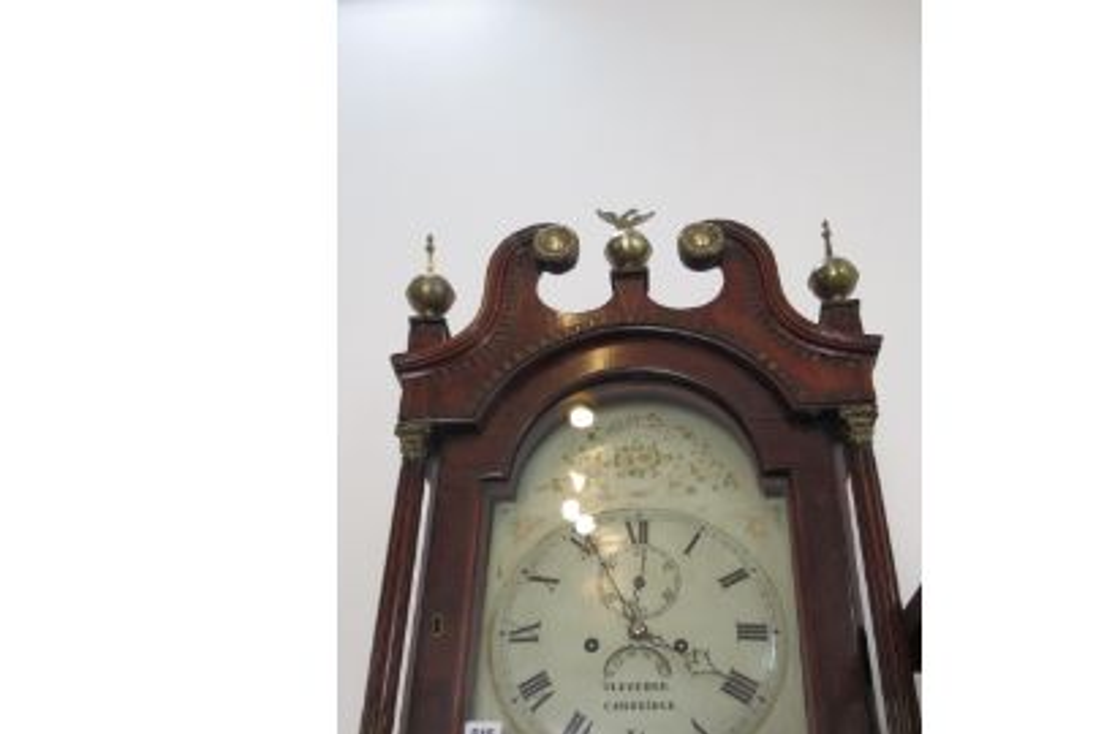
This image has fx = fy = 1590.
Between the brass ball finial @ (833,273) and point (352,536), the one lying at greater depth is point (352,536).
The distance from the camera to the painted clock dial @ (640,618) comes out to 1.56 m.
Looking through the camera, point (498,515) is about 1.61 m away.
Point (675,580) lies at roughly 1.57 m from the camera.
The 3D distance between the brass ball finial @ (833,273) and the painted clock dial @ (640,618) comes to 0.41 m.
